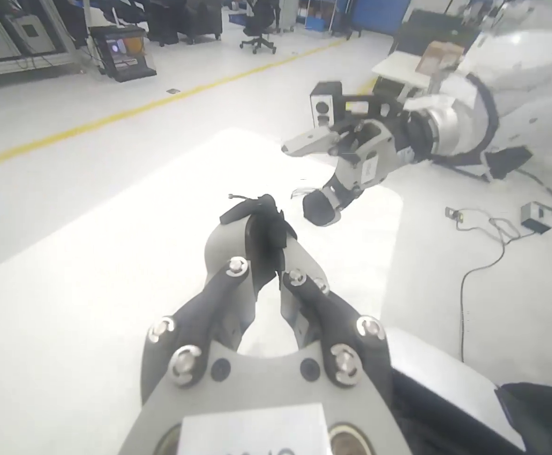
Prompt: Is it more than 200 centimeters from the camera to the spot at (x=474, y=294)?
Response: no

Prompt: Between the spot at (x=40, y=159) and the spot at (x=207, y=29), which is at greater depth?
Response: the spot at (x=207, y=29)

Prompt: Could you figure out which of the spot at (x=80, y=327) and the spot at (x=81, y=270) is farther away?
Response: the spot at (x=81, y=270)

Prompt: What depth does the camera see the spot at (x=202, y=331) at?
Response: about 7.0 centimeters

Prompt: dist the spot at (x=81, y=270) to the spot at (x=202, y=331)?
Response: about 42.5 centimeters

Prompt: Given 700 centimeters, is the spot at (x=216, y=4) nearer the camera than that?
Response: yes

Prompt: need distance the spot at (x=207, y=29) to the spot at (x=80, y=327)
Response: about 479.0 centimeters

